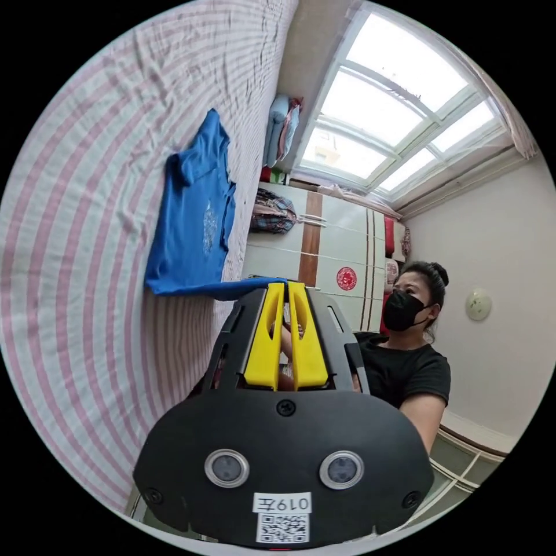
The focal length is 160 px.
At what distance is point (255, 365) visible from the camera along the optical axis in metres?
0.066

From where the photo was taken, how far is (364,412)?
42mm

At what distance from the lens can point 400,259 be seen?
2449mm

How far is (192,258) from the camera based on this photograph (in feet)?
1.145

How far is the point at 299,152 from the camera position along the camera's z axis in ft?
5.905

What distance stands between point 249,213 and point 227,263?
0.688 metres

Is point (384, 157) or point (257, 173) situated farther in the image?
point (384, 157)

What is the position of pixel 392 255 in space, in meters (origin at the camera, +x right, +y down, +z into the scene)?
(1.971, -0.461, 2.427)

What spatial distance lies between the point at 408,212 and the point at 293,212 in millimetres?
2309

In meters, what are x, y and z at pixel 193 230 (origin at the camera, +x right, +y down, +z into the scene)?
(-0.194, -0.114, 0.325)

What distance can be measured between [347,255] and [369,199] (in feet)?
4.248

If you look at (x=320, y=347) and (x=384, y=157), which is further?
(x=384, y=157)

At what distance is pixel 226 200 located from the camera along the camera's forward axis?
1.819 ft

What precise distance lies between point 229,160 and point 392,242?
9.577 ft

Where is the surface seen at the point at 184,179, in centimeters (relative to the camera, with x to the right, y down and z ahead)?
(-16.1, -17.3, 21.5)

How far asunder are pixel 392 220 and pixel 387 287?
1.284 meters

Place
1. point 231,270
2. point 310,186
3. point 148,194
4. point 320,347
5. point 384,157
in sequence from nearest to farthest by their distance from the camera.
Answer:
point 320,347 → point 148,194 → point 231,270 → point 384,157 → point 310,186

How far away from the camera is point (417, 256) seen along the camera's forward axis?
7.260 feet

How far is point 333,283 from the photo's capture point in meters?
2.140

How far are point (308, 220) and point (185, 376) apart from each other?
2190 millimetres

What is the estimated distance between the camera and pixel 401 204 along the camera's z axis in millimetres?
2347

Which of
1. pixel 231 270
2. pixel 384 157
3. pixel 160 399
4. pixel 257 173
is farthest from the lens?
pixel 384 157

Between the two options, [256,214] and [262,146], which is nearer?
[262,146]
